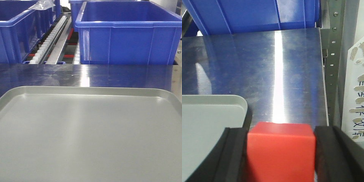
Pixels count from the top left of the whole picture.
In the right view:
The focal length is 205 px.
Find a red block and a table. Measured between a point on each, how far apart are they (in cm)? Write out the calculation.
Red block: at (280, 158), depth: about 9.9 cm
Table: at (273, 63), depth: about 42.8 cm
Offset across the image: about 8.1 cm
Depth offset = 42.8 - 9.9 = 32.9 cm
Distance = sqrt(offset across the image^2 + depth offset^2) = sqrt(8.1^2 + 32.9^2) = 33.9 cm
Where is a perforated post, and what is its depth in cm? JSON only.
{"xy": [334, 54], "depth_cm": 72.0}
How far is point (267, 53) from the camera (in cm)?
45.6
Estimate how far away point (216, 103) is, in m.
0.36
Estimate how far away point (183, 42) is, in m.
0.55
